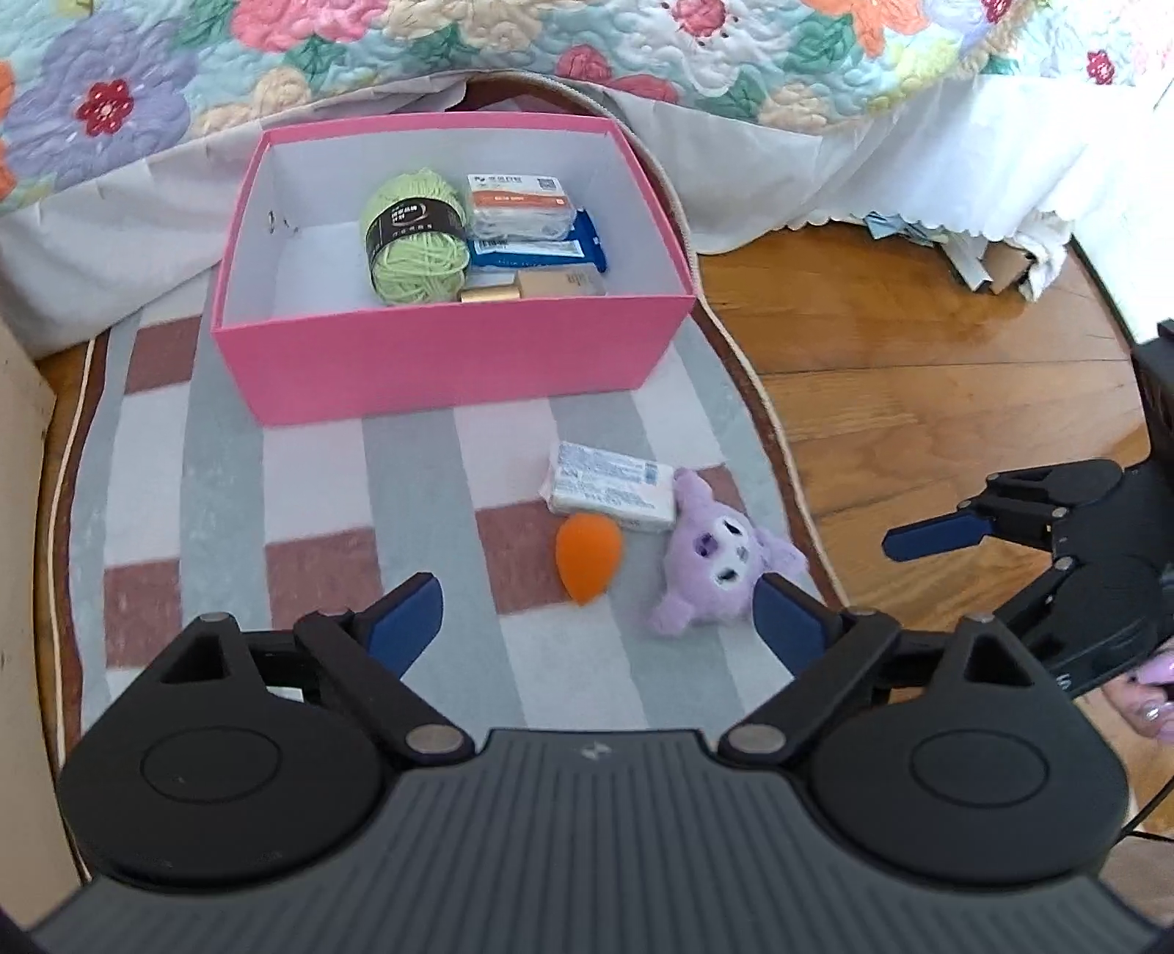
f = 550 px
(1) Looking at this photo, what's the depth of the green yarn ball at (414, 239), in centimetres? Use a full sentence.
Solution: Measured from the camera, the green yarn ball at (414, 239) is 33 centimetres away.
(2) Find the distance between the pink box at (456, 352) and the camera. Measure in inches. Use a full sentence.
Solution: Looking through the camera, the pink box at (456, 352) is about 12 inches away.
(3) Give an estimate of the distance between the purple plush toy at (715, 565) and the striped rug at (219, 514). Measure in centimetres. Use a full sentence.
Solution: The striped rug at (219, 514) lies at a distance from the purple plush toy at (715, 565) of about 31 centimetres.
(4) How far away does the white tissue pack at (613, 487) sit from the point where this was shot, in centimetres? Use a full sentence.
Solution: From where the picture was taken, the white tissue pack at (613, 487) is about 34 centimetres away.
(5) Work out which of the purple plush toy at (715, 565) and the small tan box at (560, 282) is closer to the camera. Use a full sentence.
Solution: When the purple plush toy at (715, 565) and the small tan box at (560, 282) are compared by distance to the camera, the closer is the purple plush toy.
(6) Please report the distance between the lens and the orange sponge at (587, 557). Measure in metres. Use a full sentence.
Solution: The camera is separated from the orange sponge at (587, 557) by 0.31 metres.
